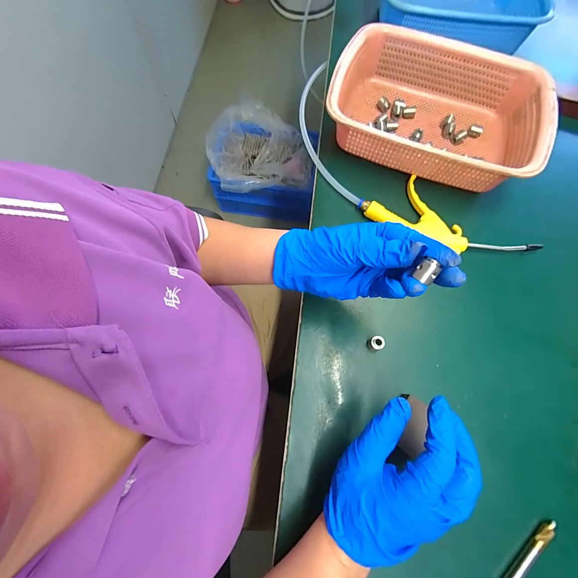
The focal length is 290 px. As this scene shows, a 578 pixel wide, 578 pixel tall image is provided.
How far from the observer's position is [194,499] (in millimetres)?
231

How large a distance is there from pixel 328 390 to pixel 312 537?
129 millimetres

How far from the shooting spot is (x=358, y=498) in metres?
0.219

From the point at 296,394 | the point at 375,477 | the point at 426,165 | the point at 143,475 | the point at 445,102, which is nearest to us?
the point at 143,475

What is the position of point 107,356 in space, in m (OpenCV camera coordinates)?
(-0.110, 0.041, 0.175)

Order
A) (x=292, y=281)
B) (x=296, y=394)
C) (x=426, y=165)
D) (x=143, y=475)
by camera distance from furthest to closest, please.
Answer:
1. (x=426, y=165)
2. (x=296, y=394)
3. (x=292, y=281)
4. (x=143, y=475)

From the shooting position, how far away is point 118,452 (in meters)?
0.199

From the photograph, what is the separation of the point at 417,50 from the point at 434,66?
0.037m

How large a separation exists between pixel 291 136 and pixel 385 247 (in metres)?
1.095

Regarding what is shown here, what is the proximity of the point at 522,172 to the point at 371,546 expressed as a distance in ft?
1.382

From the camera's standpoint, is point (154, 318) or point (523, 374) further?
point (523, 374)

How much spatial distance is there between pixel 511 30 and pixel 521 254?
0.387 metres

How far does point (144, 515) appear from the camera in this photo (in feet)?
0.651

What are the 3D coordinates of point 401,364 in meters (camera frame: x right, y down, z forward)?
(0.134, 0.090, 0.343)

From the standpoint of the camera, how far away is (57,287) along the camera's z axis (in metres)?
0.164

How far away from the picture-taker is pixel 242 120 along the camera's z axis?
116.9cm

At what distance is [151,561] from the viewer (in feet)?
0.649

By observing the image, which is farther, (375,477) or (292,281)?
(292,281)

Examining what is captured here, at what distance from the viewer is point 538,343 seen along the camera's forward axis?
35.2 centimetres

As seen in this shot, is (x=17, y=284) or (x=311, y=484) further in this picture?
(x=311, y=484)

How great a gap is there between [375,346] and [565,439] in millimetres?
230

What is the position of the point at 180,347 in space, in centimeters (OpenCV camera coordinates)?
(-8.7, 4.8, 23.2)

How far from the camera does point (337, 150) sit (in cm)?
44.3
